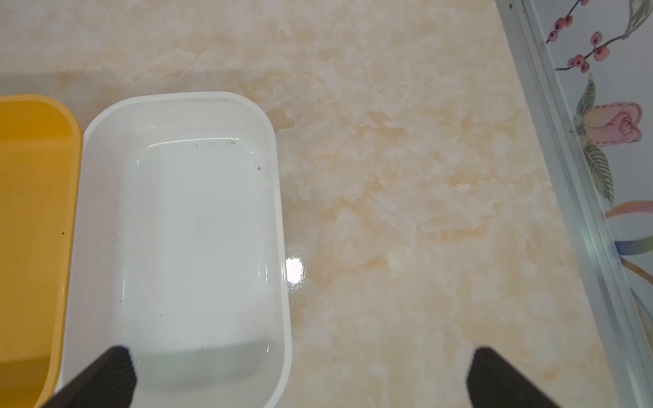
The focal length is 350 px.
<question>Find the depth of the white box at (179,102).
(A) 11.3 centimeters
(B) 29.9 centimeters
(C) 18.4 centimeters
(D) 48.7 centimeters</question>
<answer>B</answer>
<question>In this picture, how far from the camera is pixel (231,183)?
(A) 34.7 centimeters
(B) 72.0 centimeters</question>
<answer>A</answer>
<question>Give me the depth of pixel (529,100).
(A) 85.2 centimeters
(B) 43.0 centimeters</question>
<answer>B</answer>
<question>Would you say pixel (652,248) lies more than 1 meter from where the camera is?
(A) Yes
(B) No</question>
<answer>B</answer>
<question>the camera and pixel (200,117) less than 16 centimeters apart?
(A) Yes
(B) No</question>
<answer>B</answer>
